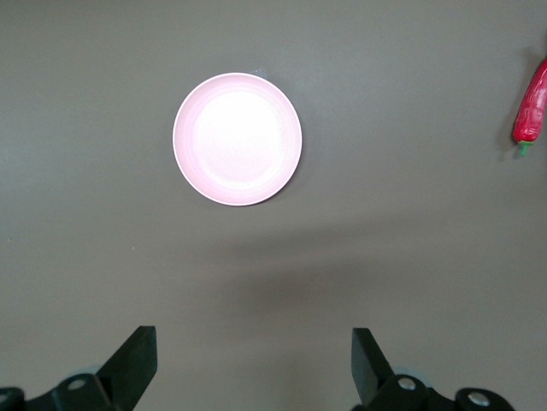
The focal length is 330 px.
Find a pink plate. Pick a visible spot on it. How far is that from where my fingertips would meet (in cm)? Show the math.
Where the fingertips would meet: at (255, 334), depth ≈ 16.4 cm
Pink plate: at (236, 130), depth ≈ 51.2 cm
Ahead = object depth - fingertip depth = 51.2 - 16.4 = 34.8 cm
Right of the fingertips ≈ -5.1 cm
Down from the fingertips ≈ -18.4 cm
Total distance = √(ahead² + right² + down²) = √(34.8² + (-5.1)² + (-18.4)²) = 39.7 cm
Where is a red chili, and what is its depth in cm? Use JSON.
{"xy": [528, 122], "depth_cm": 47.6}
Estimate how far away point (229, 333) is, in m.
0.575
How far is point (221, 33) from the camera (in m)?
0.499
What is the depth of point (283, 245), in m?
0.545
